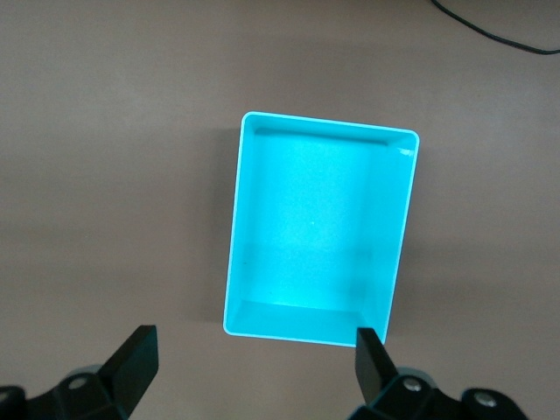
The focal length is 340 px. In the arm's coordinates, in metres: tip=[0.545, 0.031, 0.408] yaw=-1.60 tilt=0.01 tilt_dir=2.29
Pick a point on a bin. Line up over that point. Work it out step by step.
Bin: pixel (319, 227)
Spot straight below the gripper: (275, 217)
Gap right in the picture ≈ 0.075 m
Gap up in the picture ≈ -0.020 m
Picture right, in the arm's axes = (cos(yaw), sin(yaw)) = (cos(-1.60), sin(-1.60)) = (-0.029, -1.000)
Picture up, in the arm's axes = (-sin(yaw), cos(yaw)) = (1.000, -0.029)
Move = gap right · picture right + gap up · picture up = 0.075 · (-0.029, -1.000) + (-0.020) · (1.000, -0.029) = (-0.022, -0.074) m
Target = tip + move = (0.545, 0.031) + (-0.022, -0.074) = (0.523, -0.043) m
Length of the move = √((-0.022)² + (-0.074)²) = 0.077 m
Lined up before the move (within 0.02 m)? 0.077 ≥ 0.02, so no
